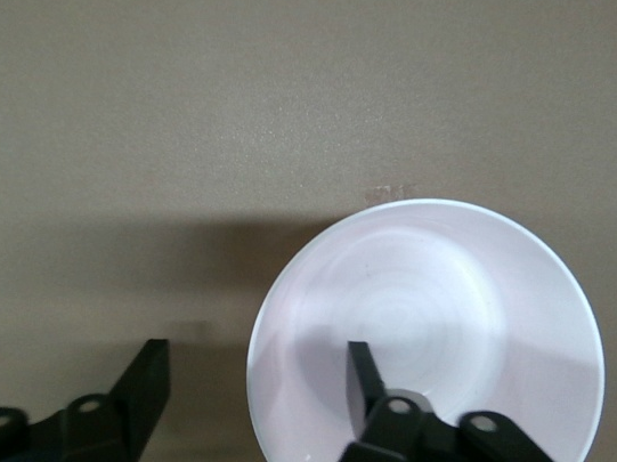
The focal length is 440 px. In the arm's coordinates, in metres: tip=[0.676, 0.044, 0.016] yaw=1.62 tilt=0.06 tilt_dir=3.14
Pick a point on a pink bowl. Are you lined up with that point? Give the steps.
Pink bowl: at (430, 314)
Where the gripper would land: (257, 360)
Gap right in the picture ≈ 0.072 m
Gap up in the picture ≈ 0.008 m
Picture right, in the arm's axes = (cos(yaw), sin(yaw)) = (cos(1.62), sin(1.62)) = (-0.049, 0.999)
Picture up, in the arm's axes = (-sin(yaw), cos(yaw)) = (-0.999, -0.049)
Move = gap right × picture right + gap up × picture up = 0.072 × (-0.049, 0.999) + 0.008 × (-0.999, -0.049) = (-0.012, 0.072) m
Target = tip + move = (0.676, 0.044) + (-0.012, 0.072) = (0.664, 0.116) m
Distance to move = √((-0.012)² + 0.072²) = 0.073 m
Lined up (within 0.02 m)? 0.073 ≥ 0.02, so no
